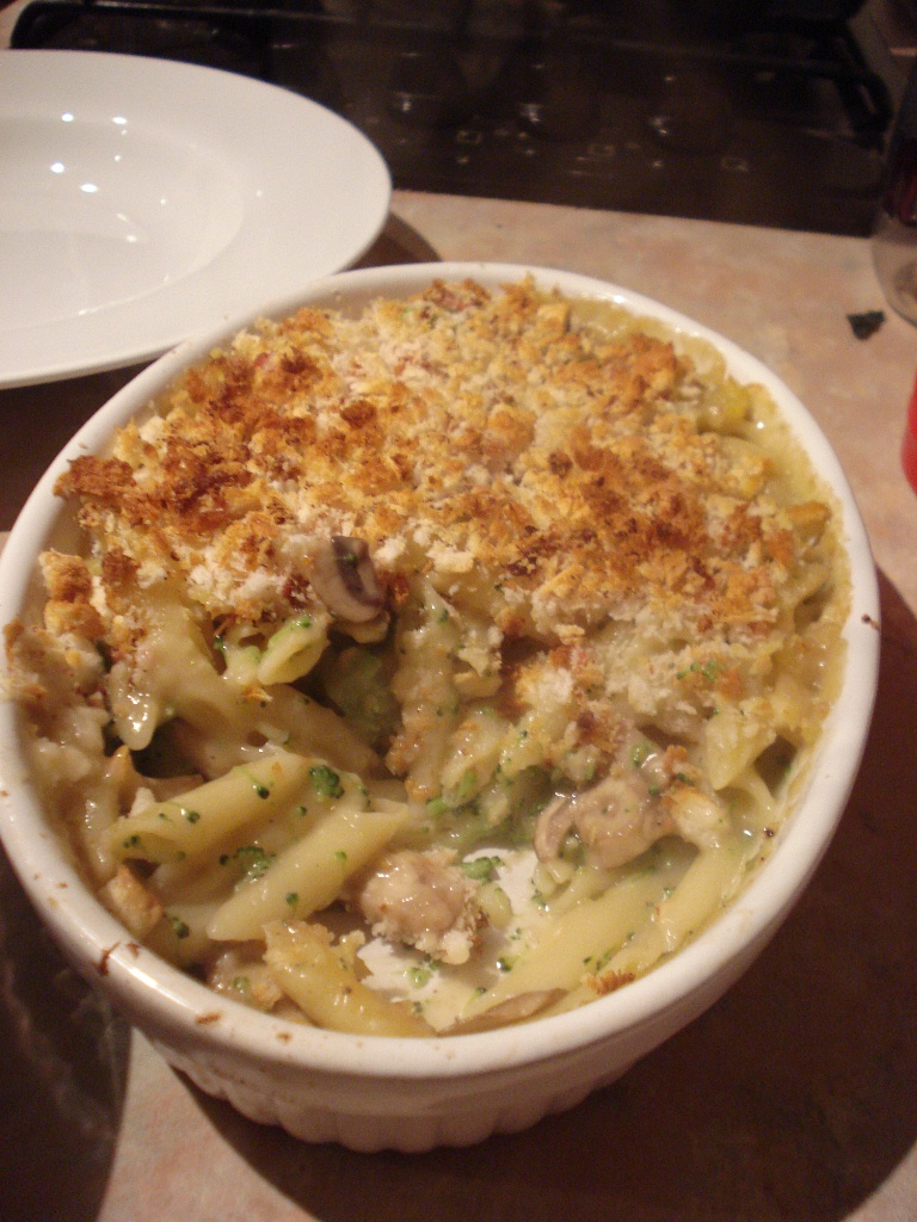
Input: Let me check the distance from the sliced mushroom at pixel (605, 820) to the spot at (742, 611). Tell me briefly.
Output: Best guess: 5.4 centimeters.
Input: Estimate the distance between the camera and the pasta tube at pixel (211, 810). Tell me briefly.
Output: The pasta tube at pixel (211, 810) sits about 28.1 centimeters away.
Input: Judging from the image, how far is the spot at (50, 753) from the pasta tube at pixel (211, 810)? Tell me briefly.
Output: About 3.4 centimeters, straight-line.
Input: From this vantage point, how far off is the sliced mushroom at pixel (605, 820)? Tell me briefly.
Output: Approximately 30.0 centimeters.
Input: From the camera, how far is the spot at (233, 930)? Tell me briefly.
Output: It's about 27.5 centimeters away.
Input: What's the camera depth reading for the spot at (50, 753)? Tell me briefly.
Output: Somewhere near 27.3 centimeters.
Input: Find the distance between the spot at (742, 611) and the camera. Tell me briefly.
Output: The spot at (742, 611) sits about 30.2 centimeters away.
